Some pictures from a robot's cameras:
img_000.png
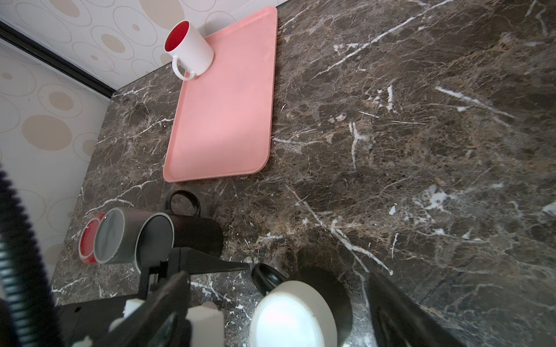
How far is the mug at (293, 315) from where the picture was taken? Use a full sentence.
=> From the lens, the mug at (293, 315) is about 16.2cm away.
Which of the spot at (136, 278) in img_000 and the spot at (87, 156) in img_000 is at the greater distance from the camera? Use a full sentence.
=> Of the spot at (136, 278) in img_000 and the spot at (87, 156) in img_000, the camera is farther from the spot at (87, 156) in img_000.
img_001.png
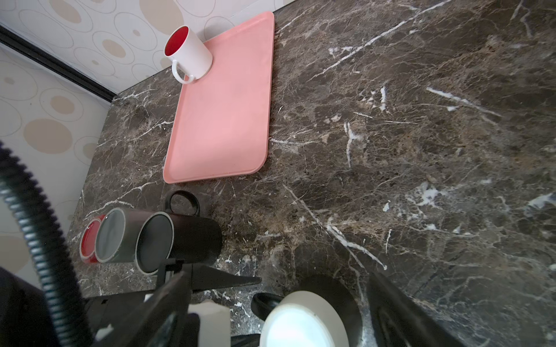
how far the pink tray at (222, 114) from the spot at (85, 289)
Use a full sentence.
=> The Euclidean distance from the pink tray at (222, 114) to the spot at (85, 289) measures 51.1cm.
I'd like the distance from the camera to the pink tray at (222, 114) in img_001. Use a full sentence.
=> The pink tray at (222, 114) in img_001 is at a depth of 43.1cm.
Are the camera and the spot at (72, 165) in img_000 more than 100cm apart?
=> no
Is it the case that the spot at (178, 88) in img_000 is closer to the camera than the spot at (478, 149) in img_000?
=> no
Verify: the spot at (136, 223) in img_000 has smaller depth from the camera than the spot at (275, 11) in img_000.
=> yes
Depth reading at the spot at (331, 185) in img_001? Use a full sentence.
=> The camera sees the spot at (331, 185) in img_001 at a depth of 28.5cm.
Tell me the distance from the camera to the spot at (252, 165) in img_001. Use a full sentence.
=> Measured from the camera, the spot at (252, 165) in img_001 is 35.4cm away.
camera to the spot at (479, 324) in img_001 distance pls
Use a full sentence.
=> The spot at (479, 324) in img_001 is at a depth of 18.6cm.
